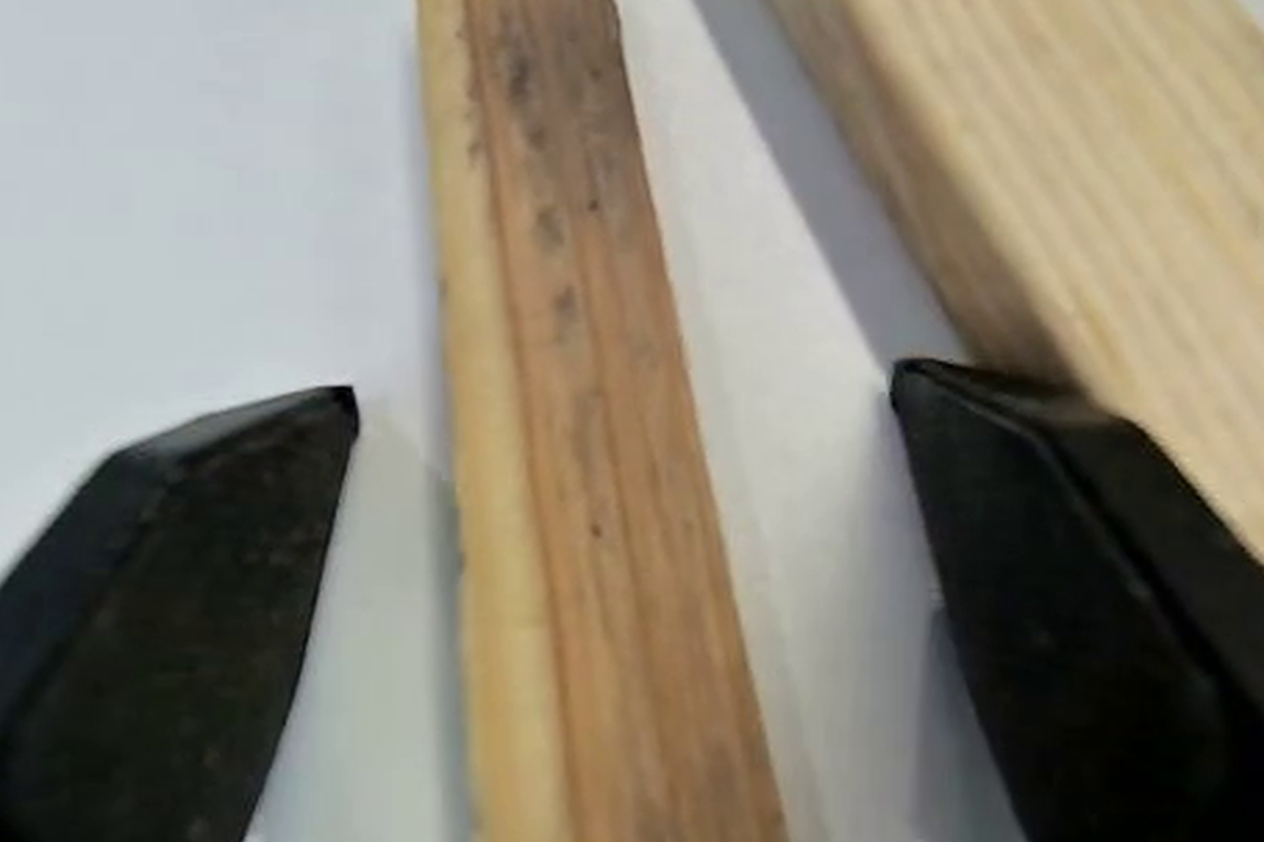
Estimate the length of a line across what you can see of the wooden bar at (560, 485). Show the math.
Actual size ≈ 2.4 cm
Endpoints: (459, 506), (701, 458)
Size in pixels = √((701 - 459)² + (506 - 458)²) = 247 px
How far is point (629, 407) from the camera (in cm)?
8.5
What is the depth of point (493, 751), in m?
0.074
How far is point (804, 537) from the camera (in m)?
0.094
